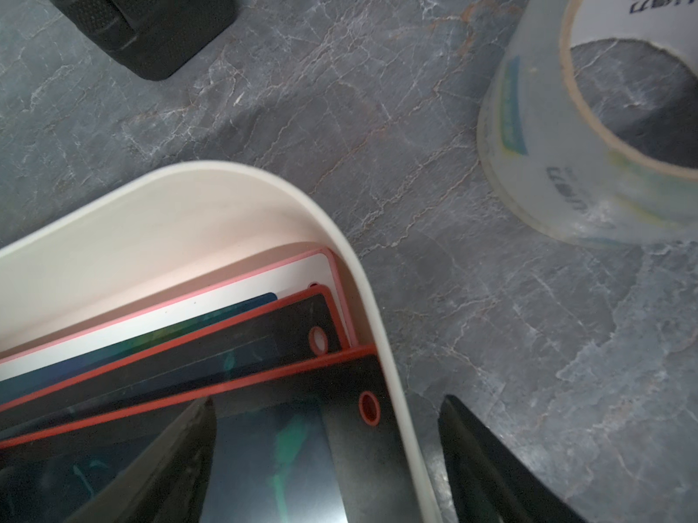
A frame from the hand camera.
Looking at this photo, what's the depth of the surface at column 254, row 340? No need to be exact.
I'd say 13 centimetres.
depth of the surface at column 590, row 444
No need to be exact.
13 centimetres or so.
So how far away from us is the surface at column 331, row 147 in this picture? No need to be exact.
Roughly 15 centimetres from the viewpoint.
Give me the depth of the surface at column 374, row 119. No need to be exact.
Approximately 15 centimetres.
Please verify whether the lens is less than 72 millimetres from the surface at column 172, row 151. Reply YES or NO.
NO
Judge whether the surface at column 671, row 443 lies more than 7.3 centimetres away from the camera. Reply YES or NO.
YES
